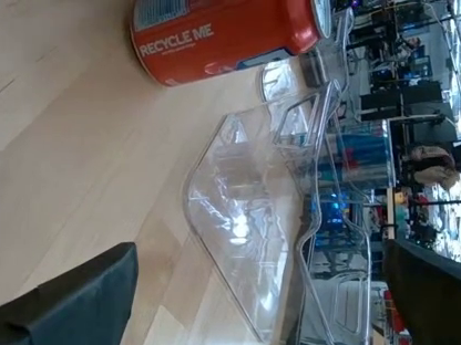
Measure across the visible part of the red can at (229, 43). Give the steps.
Physical size ≈ 12.4 cm
Edges: (132, 43), (317, 43)
Size in the image = 317 - 132 = 185 px
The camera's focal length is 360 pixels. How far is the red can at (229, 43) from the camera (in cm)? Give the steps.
Depth = focal length * physical size / size in the image = 360 * 12.4 / 185 = 24.1 cm
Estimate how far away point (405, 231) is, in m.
3.32
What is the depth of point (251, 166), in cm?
42.5
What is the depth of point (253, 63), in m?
0.24
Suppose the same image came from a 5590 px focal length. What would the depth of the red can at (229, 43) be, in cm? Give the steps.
Depth = focal length * physical size / size in the image = 5590 * 12.4 / 185 = 374.7 cm
